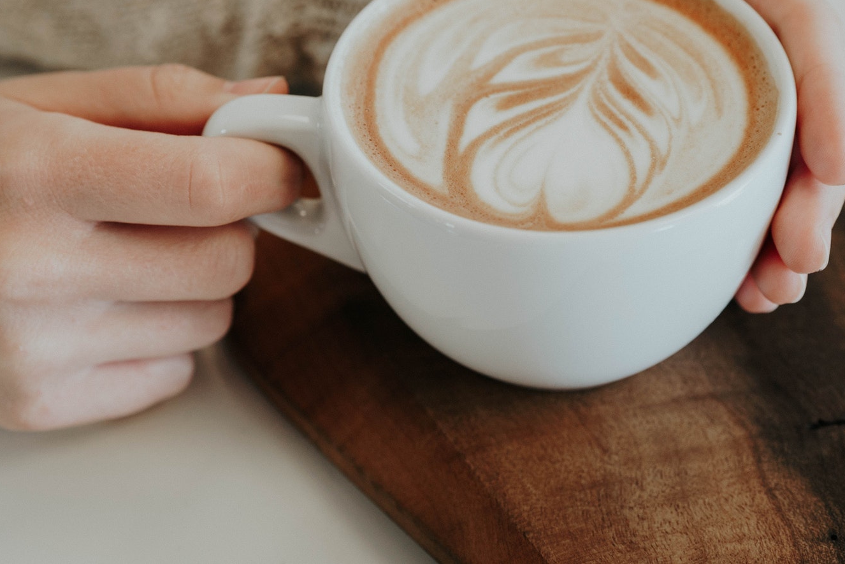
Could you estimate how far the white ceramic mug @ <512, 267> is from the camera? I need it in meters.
0.255
